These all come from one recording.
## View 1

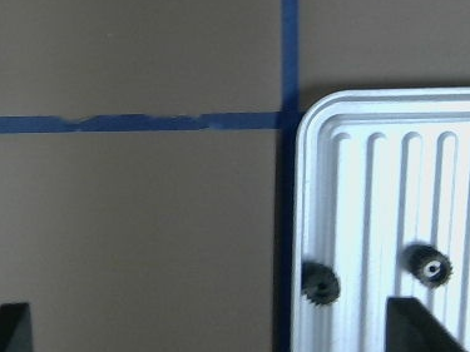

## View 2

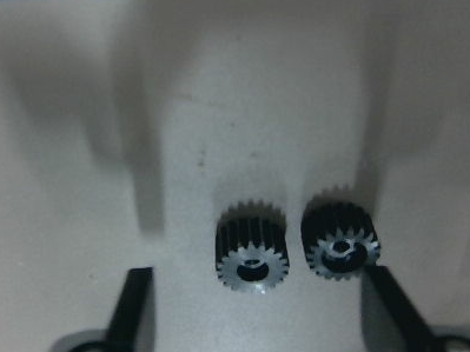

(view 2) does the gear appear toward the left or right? right
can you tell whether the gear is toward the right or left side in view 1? right
